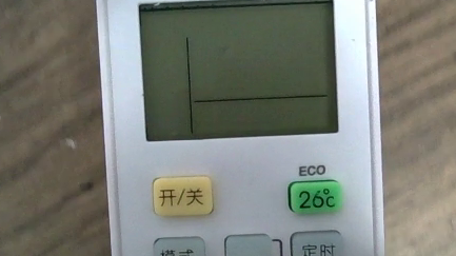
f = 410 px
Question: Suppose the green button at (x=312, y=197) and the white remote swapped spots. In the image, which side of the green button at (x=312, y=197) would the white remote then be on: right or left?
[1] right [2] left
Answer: 1

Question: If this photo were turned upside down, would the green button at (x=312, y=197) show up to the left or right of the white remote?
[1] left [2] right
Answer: 1

